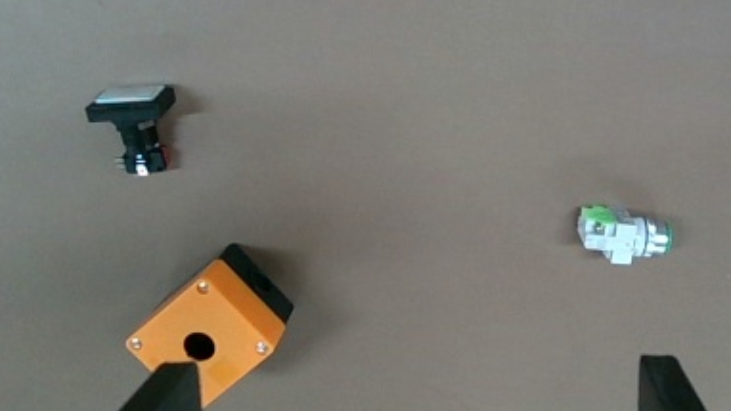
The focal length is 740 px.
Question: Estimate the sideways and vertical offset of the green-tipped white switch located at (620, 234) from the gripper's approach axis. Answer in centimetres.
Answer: 11 right, 6 down

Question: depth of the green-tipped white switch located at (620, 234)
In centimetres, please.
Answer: 52

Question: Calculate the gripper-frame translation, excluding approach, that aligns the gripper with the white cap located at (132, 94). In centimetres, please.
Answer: 22 left, 3 up

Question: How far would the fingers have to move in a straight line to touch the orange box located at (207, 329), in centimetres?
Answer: 39

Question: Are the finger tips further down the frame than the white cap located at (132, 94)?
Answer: Yes.

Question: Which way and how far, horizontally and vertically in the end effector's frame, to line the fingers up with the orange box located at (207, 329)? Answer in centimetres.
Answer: 17 left, 12 down

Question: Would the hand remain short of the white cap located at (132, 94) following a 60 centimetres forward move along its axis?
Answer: No.

